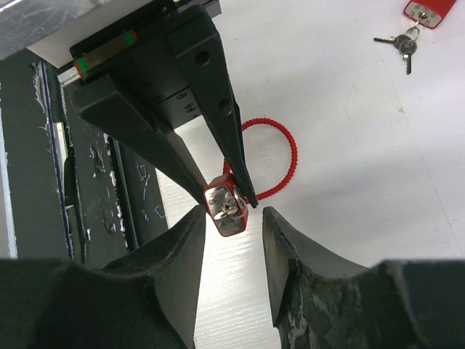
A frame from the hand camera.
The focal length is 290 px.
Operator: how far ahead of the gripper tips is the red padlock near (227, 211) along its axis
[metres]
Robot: 0.009 m
